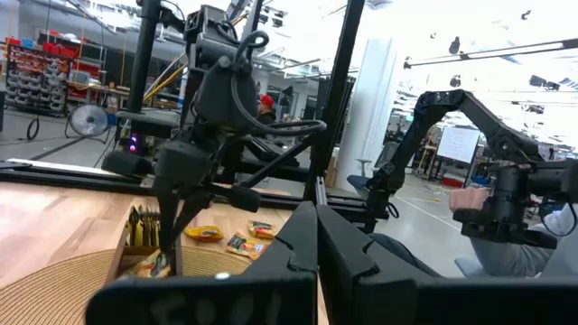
What's the distance to the surface at <366, 69> from the camera position?
=> 3.8m
Which is closest to the camera between the surface at <303, 56> and the surface at <192, 138>?
=> The surface at <192, 138>
What's the distance between the surface at <192, 138> and the surface at <303, 56>?
=> 4.7m
What's nearer the camera in this picture, the surface at <181, 215> or the surface at <386, 63>?
=> The surface at <181, 215>
Guess how far the surface at <23, 102> is from the lens.
=> 3.7m
